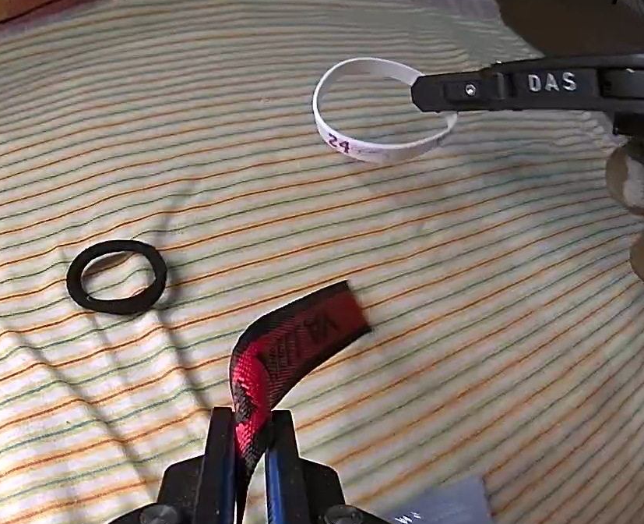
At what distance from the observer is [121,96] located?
9.98 inches

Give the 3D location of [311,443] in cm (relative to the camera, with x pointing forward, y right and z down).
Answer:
(17.5, -0.3, 6.9)

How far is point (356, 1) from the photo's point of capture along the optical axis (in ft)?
1.275

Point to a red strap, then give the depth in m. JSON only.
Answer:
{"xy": [290, 334], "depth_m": 0.122}

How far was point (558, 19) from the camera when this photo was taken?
1551 millimetres

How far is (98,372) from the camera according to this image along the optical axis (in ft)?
0.550

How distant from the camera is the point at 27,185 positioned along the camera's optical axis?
20.7cm

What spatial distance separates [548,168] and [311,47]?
0.191 metres

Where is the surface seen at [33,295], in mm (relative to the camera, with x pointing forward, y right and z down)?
(178, -122, 13)

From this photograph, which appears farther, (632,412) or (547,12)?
(547,12)

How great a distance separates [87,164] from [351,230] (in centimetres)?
13.8

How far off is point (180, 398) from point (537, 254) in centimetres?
21.4

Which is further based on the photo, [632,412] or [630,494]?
[632,412]

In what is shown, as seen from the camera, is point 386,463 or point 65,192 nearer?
point 386,463

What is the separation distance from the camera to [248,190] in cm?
23.4

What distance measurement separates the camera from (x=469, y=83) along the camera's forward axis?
0.655 feet

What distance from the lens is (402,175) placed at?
26.8 centimetres

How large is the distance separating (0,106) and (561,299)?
34.8 cm
